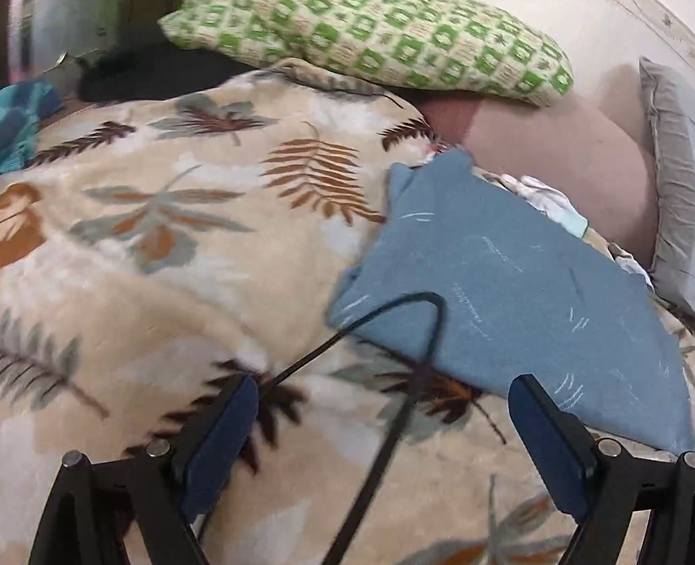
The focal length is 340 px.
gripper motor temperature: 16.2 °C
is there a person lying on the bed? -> no, nobody's in view
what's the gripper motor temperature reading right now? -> the gripper motor is reading 16.2 °c.
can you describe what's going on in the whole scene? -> a two-fingered gripper is held over a bed covered in a cream blanket with brown, orange and grey leaves. a folded blue cloth with little white dashes lies on the right, and a dark cable loops up between the fingers. pillows, including a green checked one, are lined up along the back near a pale wall.
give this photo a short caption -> gripper over a rumpled bed with folded blue cloth
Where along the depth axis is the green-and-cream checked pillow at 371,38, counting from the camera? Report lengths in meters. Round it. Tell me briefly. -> The camera is separated from the green-and-cream checked pillow at 371,38 by 0.39 m.
